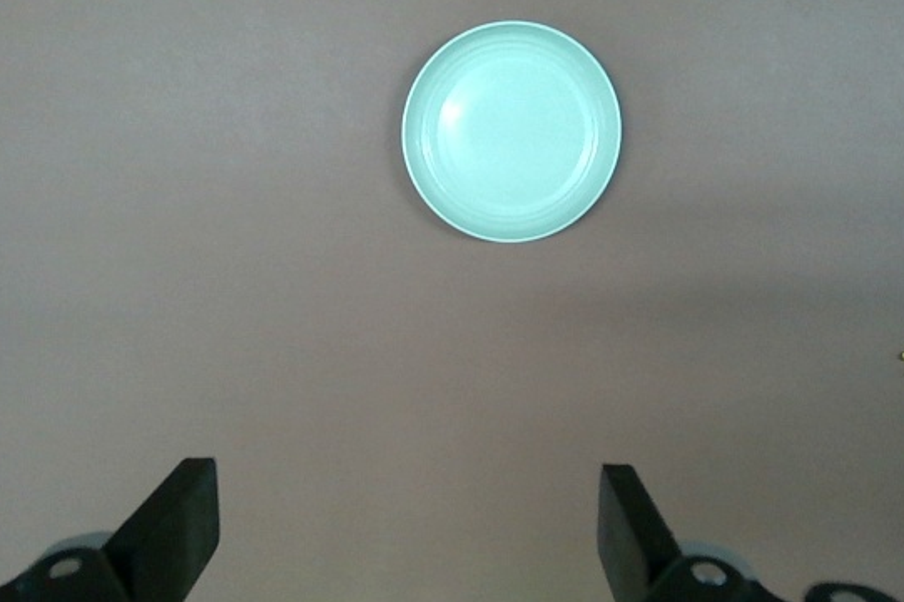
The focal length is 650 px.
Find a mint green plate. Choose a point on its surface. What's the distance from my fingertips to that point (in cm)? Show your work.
Where the fingertips would meet: at (410, 496), depth ≈ 16.4 cm
Mint green plate: at (510, 122), depth ≈ 61.1 cm
Ahead = object depth - fingertip depth = 61.1 - 16.4 = 44.7 cm
Right of the fingertips ≈ 6.6 cm
Down from the fingertips ≈ -18.3 cm
Total distance = sqrt(ahead^2 + right^2 + down^2) = sqrt(44.7^2 + 6.6^2 + (-18.3)^2) = 48.7 cm
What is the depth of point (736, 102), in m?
0.607
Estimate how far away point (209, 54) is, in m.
0.611
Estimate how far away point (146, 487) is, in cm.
68.8
